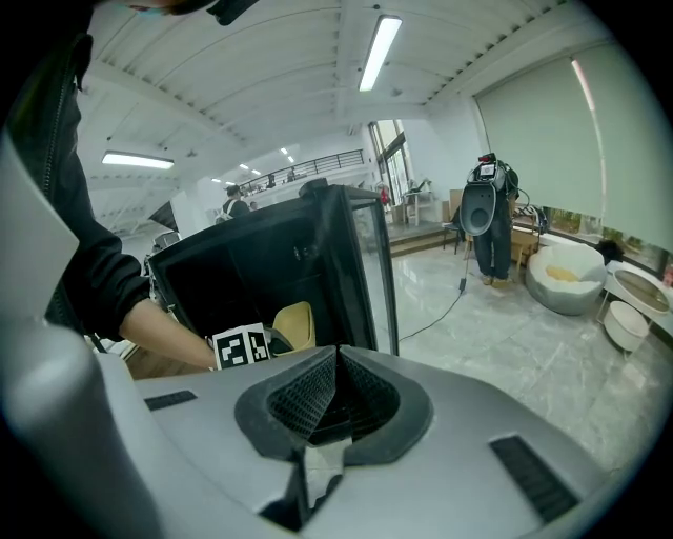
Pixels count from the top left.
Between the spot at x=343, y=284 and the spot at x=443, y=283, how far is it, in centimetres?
188.1 cm

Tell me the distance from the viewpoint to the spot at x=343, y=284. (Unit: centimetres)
27.3 cm

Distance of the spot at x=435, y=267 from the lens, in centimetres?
206.5 cm

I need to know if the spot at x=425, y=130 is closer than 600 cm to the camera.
Yes

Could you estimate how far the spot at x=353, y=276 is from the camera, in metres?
0.263 m

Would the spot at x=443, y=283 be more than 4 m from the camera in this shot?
No

